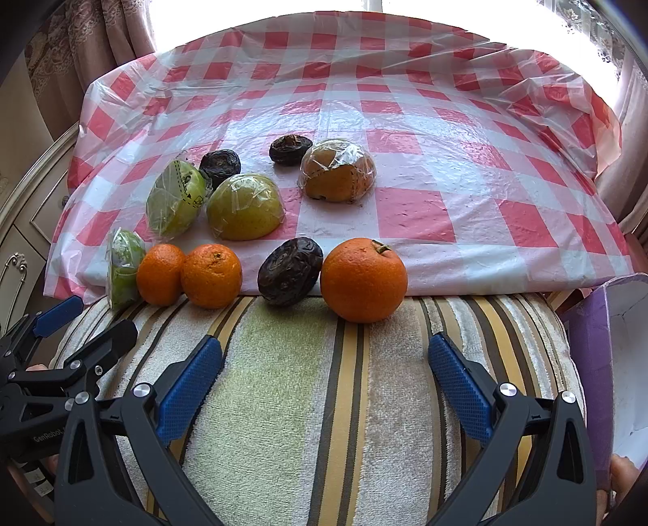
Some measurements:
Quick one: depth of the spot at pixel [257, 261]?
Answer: ~15.9 cm.
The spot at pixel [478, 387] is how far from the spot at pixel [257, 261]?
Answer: ~14.1 cm.
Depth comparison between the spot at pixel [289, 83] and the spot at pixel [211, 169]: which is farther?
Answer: The spot at pixel [289, 83].
